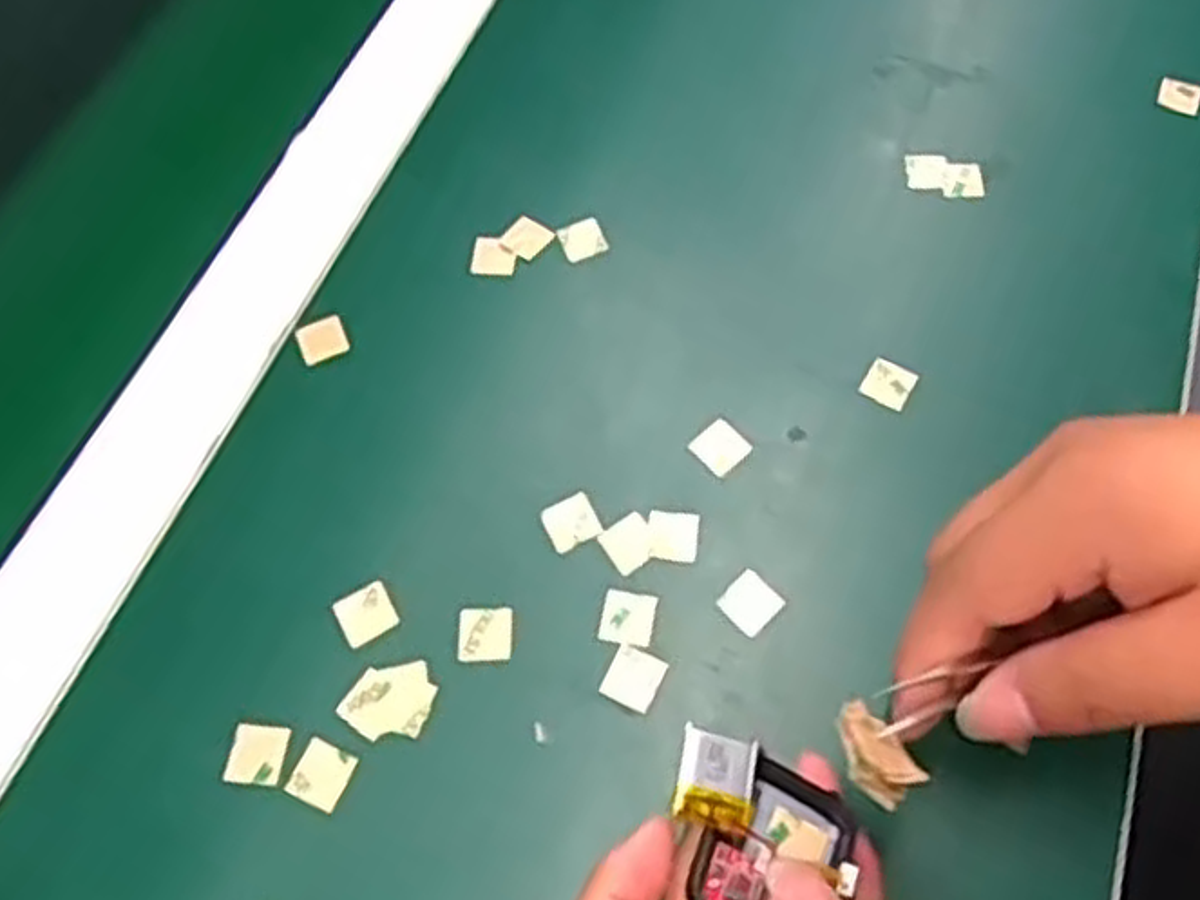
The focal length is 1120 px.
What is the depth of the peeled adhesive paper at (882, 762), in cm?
27.4
